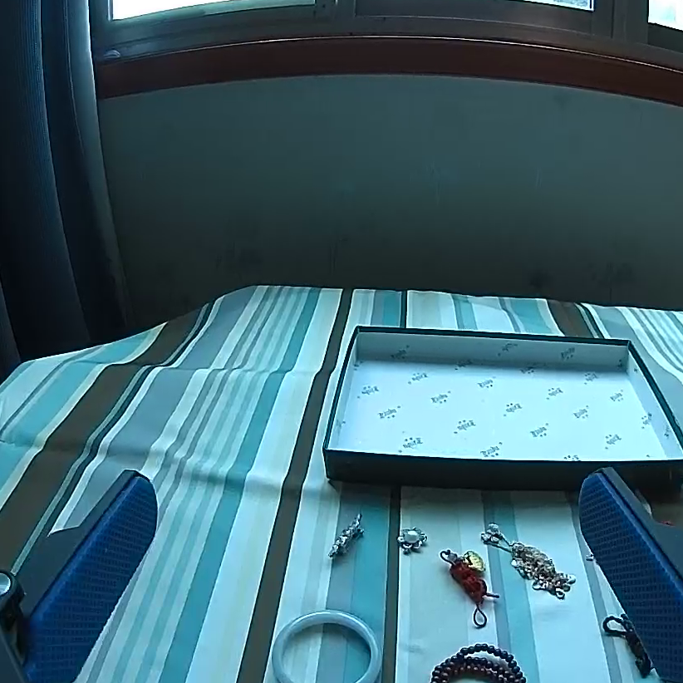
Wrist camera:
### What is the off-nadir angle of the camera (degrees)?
59°

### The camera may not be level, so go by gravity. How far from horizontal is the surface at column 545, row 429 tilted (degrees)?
0°

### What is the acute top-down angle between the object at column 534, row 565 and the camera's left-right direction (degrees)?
53°

